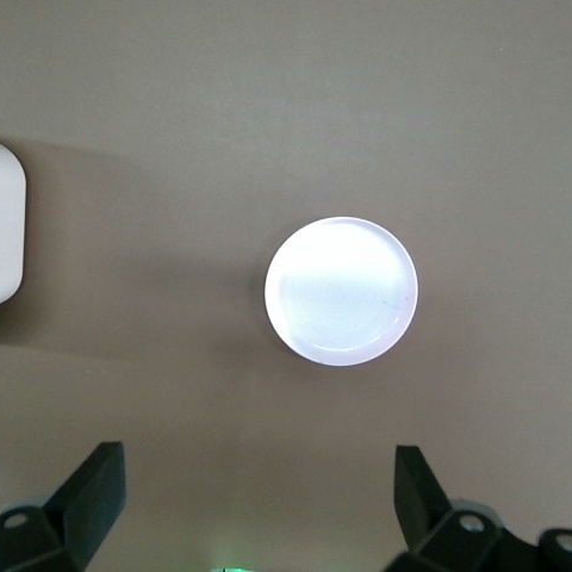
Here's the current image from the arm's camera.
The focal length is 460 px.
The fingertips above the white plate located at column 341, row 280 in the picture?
no

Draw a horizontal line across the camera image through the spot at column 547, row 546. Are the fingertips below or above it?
above

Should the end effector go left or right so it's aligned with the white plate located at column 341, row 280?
right

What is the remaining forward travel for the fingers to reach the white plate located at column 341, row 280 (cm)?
41.3 cm

